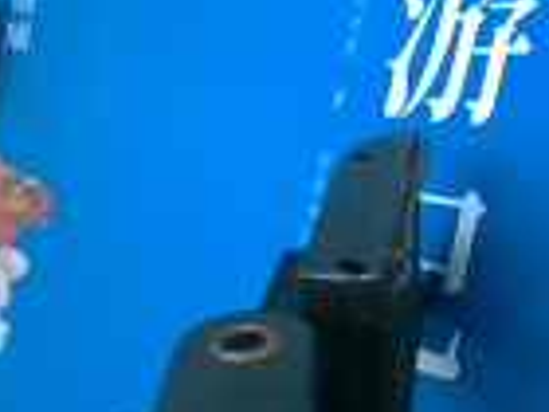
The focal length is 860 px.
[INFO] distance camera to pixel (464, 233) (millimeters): 102
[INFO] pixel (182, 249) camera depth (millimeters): 156
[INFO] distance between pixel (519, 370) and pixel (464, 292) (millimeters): 11
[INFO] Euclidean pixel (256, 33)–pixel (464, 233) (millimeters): 54
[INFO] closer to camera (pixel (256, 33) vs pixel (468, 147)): pixel (468, 147)
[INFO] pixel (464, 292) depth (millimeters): 102
